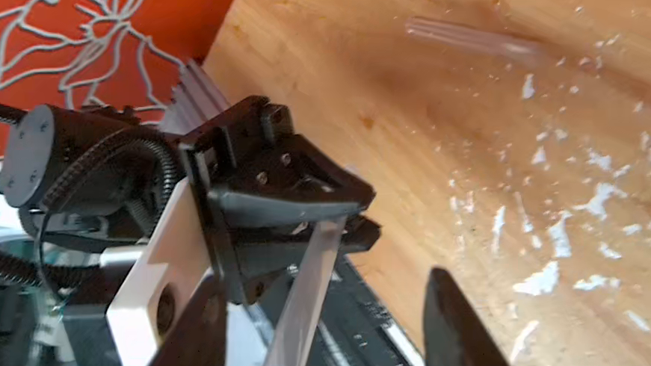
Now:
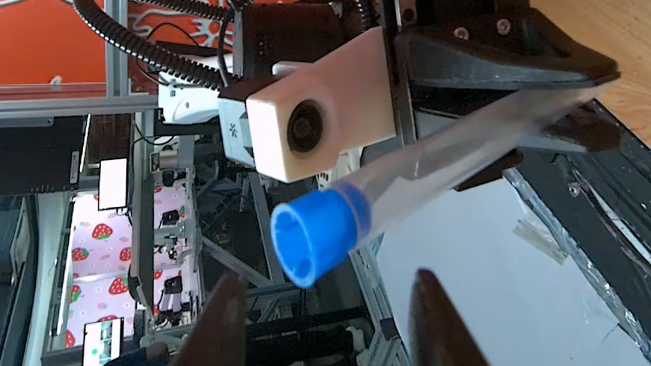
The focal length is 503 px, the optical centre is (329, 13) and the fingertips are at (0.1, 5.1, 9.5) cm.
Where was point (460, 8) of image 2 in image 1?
[248, 149]
